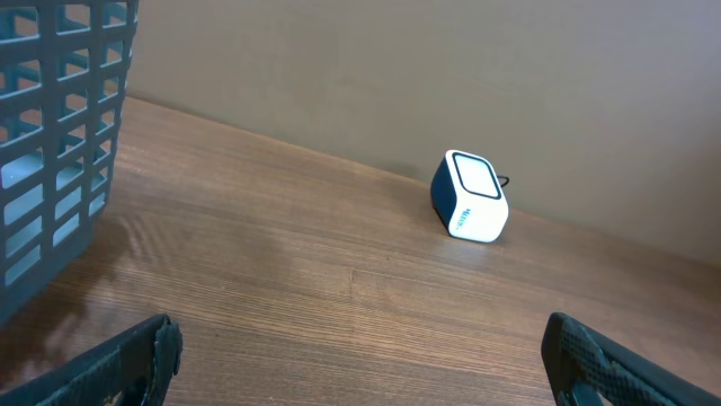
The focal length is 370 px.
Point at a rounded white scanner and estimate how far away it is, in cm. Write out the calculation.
Position in the image: (466, 192)
Edges: (431, 188), (507, 205)
Span in pixels = sqrt((507 - 431)^2 + (205 - 188)^2) = 78 px
Real span ≈ 11.6 cm
Distance = focal length * real span / span in pixels = 370 * 11.6 / 78 = 55.0 cm
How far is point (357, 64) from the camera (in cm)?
57.5
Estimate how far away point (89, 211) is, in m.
0.278
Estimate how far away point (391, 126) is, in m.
0.629
